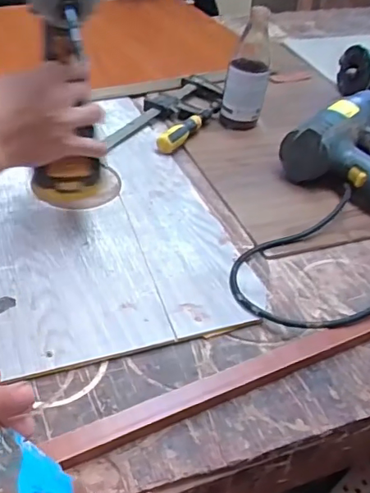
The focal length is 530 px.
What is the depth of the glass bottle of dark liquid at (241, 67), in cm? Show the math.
Edge pixels: (261, 5), (236, 129)
Real span ~ 19.1 cm
Span in pixels = sqrt((261 - 236)**2 + (129 - 5)**2) = 126 px
Distance from the camera = focal length * real span / span in pixels = 530 * 19.1 / 126 = 80.3 cm
